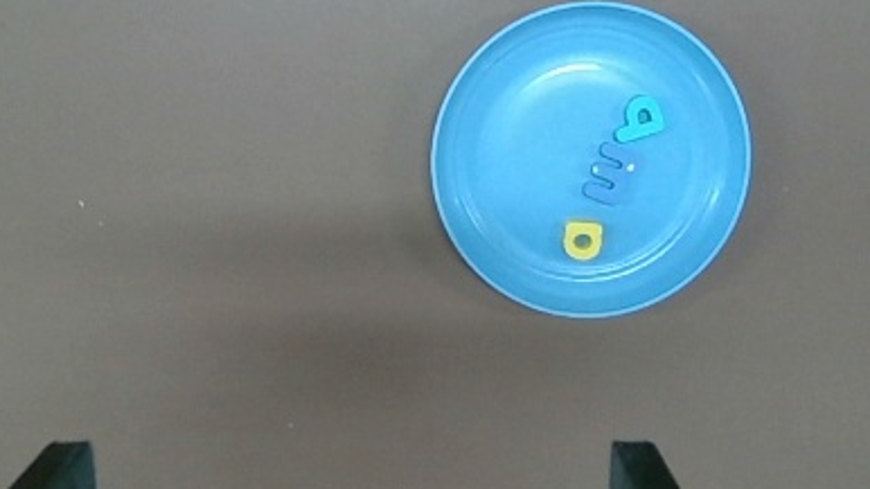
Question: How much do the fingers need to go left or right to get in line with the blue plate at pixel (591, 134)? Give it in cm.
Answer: Right 12.4cm.

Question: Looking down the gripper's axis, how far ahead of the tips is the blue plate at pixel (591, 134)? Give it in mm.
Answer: 393mm.

